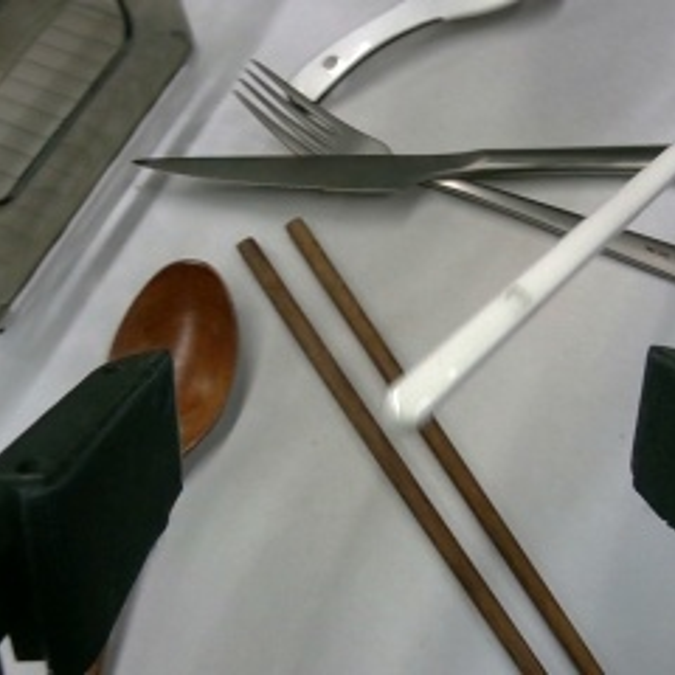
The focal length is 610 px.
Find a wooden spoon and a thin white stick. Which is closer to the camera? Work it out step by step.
Wooden spoon: pixel (178, 316), depth ≈ 19.3 cm
Thin white stick: pixel (414, 395), depth ≈ 10.0 cm
Depths: 10.0 < 19.3
Answer: thin white stick
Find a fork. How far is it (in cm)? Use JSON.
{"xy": [313, 133], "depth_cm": 23.1}
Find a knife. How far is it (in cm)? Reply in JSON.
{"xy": [369, 175], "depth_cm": 21.8}
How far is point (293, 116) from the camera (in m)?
0.23
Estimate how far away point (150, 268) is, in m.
0.22
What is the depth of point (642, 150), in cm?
22.5
